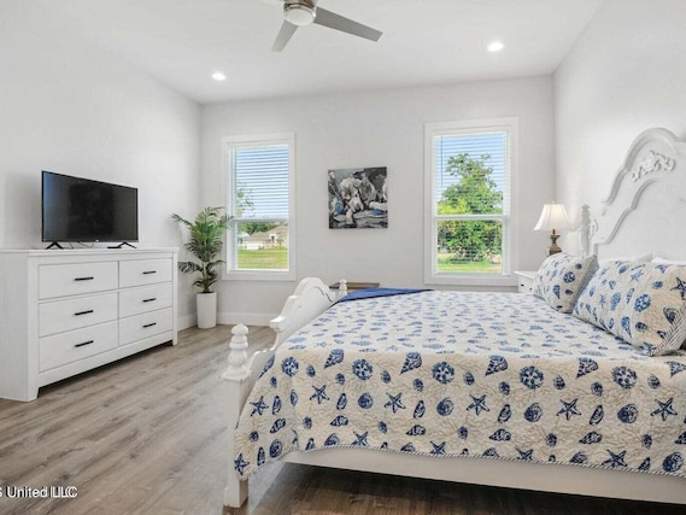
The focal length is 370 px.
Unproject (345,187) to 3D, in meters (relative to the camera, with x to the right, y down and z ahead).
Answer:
(0.03, -0.83, 4.37)

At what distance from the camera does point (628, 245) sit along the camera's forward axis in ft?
7.43

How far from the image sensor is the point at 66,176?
302 cm

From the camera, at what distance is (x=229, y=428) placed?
4.80ft

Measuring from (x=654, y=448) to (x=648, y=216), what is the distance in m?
1.44

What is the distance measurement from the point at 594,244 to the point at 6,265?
418 centimetres

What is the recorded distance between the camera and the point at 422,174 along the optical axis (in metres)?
4.18

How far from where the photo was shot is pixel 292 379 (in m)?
1.43

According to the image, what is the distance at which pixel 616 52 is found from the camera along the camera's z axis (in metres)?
2.53

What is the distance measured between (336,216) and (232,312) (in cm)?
187

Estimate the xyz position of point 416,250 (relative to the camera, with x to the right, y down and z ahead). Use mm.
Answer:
(851, -84, 4220)

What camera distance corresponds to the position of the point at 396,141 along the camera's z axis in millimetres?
4237

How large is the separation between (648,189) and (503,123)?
2.15m

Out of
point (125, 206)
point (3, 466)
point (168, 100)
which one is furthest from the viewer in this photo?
point (168, 100)

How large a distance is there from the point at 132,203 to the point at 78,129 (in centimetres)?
73

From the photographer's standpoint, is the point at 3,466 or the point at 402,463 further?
the point at 3,466

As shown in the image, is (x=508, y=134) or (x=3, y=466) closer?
(x=3, y=466)

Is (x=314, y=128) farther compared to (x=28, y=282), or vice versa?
(x=314, y=128)

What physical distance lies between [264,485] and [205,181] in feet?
13.4

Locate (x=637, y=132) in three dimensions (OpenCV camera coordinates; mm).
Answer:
(1890, -805, 2298)

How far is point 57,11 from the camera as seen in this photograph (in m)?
3.01

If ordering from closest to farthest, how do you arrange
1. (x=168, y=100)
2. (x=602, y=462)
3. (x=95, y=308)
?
1. (x=602, y=462)
2. (x=95, y=308)
3. (x=168, y=100)

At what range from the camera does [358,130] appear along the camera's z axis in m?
4.35
